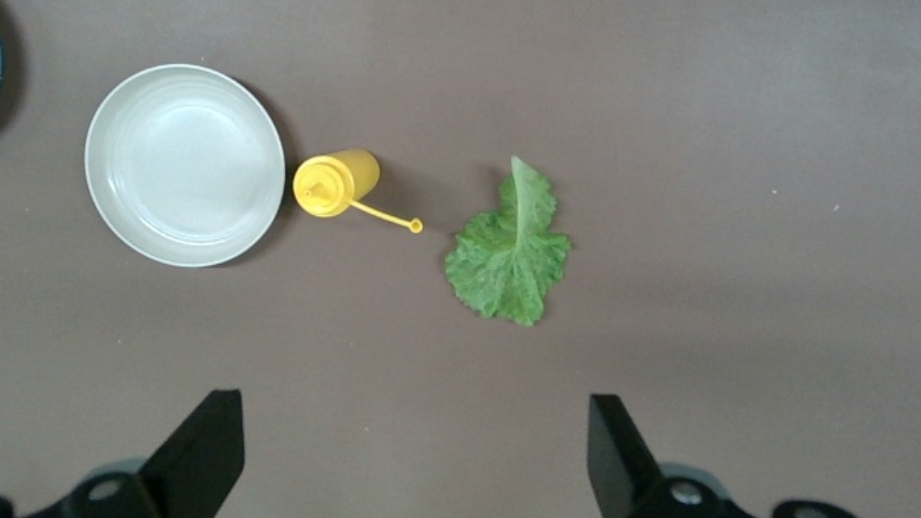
[request] need to line the fingers up with the lettuce leaf, which way, left or right?
[reply] Right
[request] Tell me the along-axis distance from the gripper's tips to the yellow squeeze bottle.
[reply] Roughly 11.3 inches
[request] Determine whether the gripper is lined up with the yellow squeeze bottle to a tolerance of 2 inches. Yes or no?
[reply] No
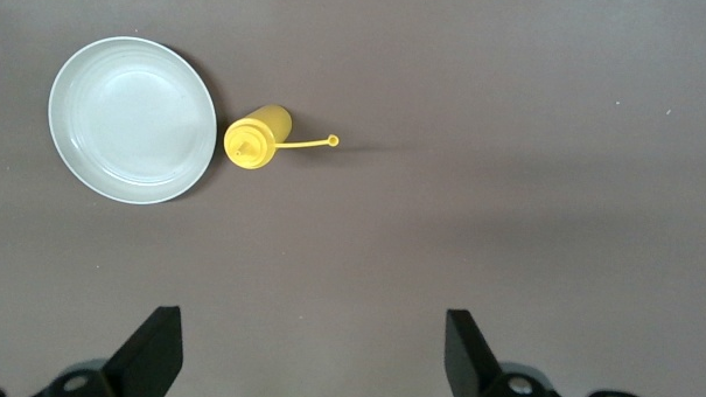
[request] need to line the fingers up with the yellow squeeze bottle, which way, left or right?
[reply] Left
[request] Tell me the along-axis distance from the gripper's tips to the yellow squeeze bottle.
[reply] Roughly 9.7 inches
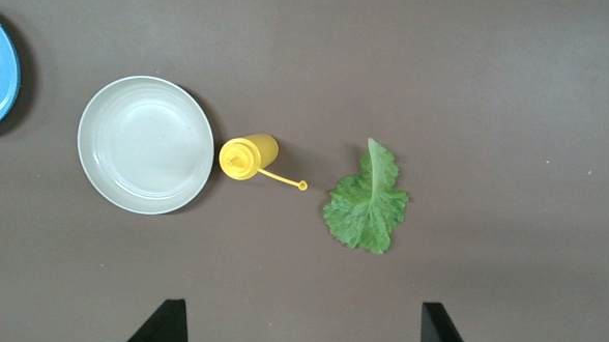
[request] need to line the fingers up with the green lettuce leaf, which way, left or right?
[reply] Right
[request] Tell me the along-axis distance from the gripper's tips to the green lettuce leaf.
[reply] Roughly 16.2 inches
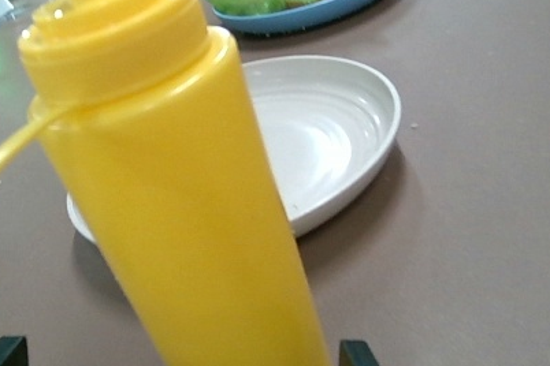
[request] need to line the fingers up with the blue plate near x=322, y=12, which way, left or right?
[reply] Right
[request] Tell me the along-axis distance from the gripper's tips to the blue plate near x=322, y=12.
[reply] Roughly 12.5 inches
